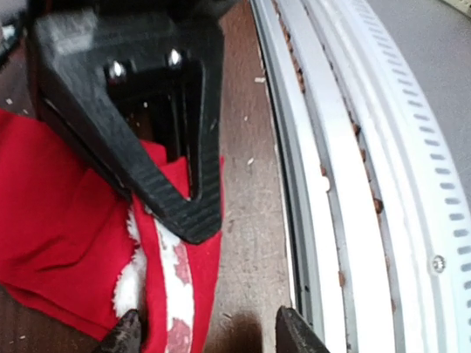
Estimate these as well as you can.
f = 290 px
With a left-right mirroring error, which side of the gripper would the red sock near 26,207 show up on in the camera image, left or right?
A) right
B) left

A

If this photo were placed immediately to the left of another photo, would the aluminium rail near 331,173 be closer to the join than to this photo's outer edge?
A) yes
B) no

A

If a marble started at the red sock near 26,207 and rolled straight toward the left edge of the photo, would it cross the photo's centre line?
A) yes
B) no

B

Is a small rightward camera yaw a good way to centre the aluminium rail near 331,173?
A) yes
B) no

A

